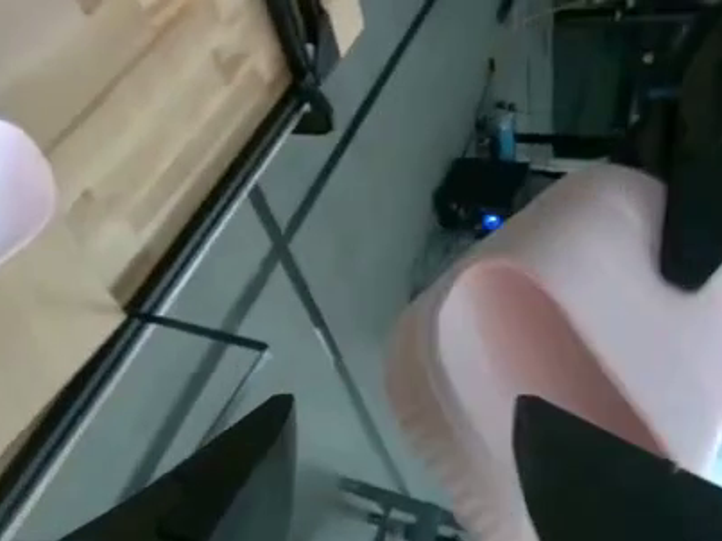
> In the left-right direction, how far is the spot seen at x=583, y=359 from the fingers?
Approximately 52 millimeters right.
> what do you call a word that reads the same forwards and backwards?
A palindrome
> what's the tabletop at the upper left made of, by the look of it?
Light-coloured wood
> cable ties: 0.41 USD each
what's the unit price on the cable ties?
0.41 USD each
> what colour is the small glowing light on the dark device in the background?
The glowing light is blue.
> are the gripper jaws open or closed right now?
The jaws look open, with a wide gap between them.
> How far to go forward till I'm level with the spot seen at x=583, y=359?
56 millimeters more.
